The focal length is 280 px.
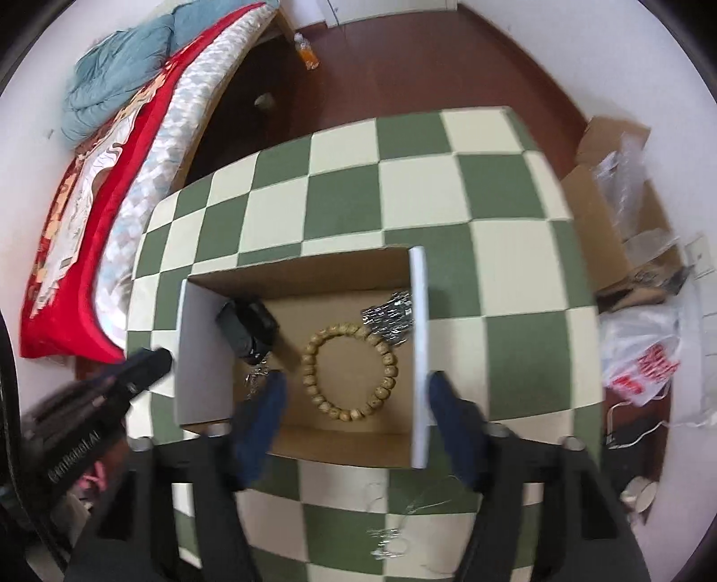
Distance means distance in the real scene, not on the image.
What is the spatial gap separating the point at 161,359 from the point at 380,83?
4.118 ft

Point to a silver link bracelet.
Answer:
(390,314)

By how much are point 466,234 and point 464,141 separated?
0.112 meters

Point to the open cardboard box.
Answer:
[415, 358]

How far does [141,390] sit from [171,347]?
0.197 metres

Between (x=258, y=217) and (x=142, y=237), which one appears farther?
(x=142, y=237)

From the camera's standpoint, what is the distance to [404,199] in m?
0.235

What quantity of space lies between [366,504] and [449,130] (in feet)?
1.207

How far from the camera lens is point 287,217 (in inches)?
10.45

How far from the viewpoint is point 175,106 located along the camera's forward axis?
0.468 m

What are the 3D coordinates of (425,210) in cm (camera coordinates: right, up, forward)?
(6.1, 8.3, 22.7)

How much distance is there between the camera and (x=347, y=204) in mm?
249

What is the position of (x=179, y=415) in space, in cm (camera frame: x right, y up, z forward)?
(-13.8, -8.7, 17.0)

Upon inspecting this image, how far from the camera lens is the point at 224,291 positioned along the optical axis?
222 mm

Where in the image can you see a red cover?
(103, 188)

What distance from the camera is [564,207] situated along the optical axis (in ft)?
0.629

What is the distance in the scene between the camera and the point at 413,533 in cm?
16.8

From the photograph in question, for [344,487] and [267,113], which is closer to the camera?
[344,487]

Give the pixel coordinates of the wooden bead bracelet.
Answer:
[350,372]

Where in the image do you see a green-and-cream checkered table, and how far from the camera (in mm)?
(516,278), 194 mm

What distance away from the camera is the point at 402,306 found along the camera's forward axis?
20.8 centimetres
